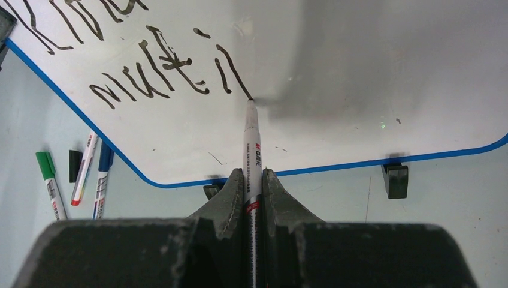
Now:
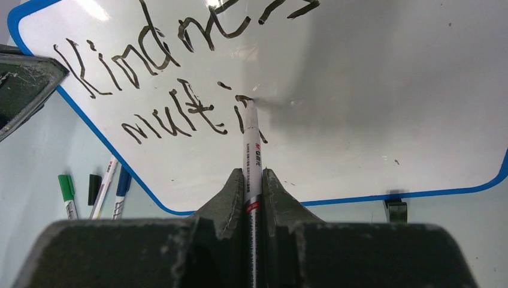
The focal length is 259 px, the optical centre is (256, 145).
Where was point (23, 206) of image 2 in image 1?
[1, 187]
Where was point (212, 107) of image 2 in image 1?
[190, 61]
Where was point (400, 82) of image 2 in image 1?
[407, 21]
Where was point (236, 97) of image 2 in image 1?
[217, 47]
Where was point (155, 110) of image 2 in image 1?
[125, 67]
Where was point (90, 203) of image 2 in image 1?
[71, 180]
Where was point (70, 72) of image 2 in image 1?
[18, 21]
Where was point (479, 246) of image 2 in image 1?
[482, 210]
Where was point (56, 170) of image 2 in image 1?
[33, 147]
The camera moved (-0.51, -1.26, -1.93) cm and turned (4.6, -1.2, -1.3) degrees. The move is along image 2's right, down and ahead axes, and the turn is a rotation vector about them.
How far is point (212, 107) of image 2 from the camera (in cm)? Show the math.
Match in image 1: (190, 61)
Lens distortion: small
Corrected for the turn = (190, 61) rotated by (-4.6, 1.2, 1.3) degrees = (199, 82)
Disparity in y = 82 - 107 = -25 px
Pixels from centre = 82 - 145 = -63 px
Depth = (focal length · move down - pixels from centre · move ahead) / disparity = (259 · (-1.26) - (-63) · (-1.93)) / (-25) = (-326.34 - 121.59) / (-25) = -447.93 / (-25) = 17.9 cm
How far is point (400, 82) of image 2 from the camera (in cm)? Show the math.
Match in image 1: (407, 21)
Lens distortion: small
Corrected for the turn = (407, 21) rotated by (-4.6, 1.2, 1.3) degrees = (412, 48)
Disparity in y = 48 - 82 = -34 px
Pixels from centre = 48 - 145 = -97 px
Depth = (focal length · move down - pixels from centre · move ahead) / disparity = (259 · (-1.26) - (-97) · (-1.93)) / (-34) = (-326.34 - 187.21) / (-34) = -513.55 / (-34) = 15.1 cm
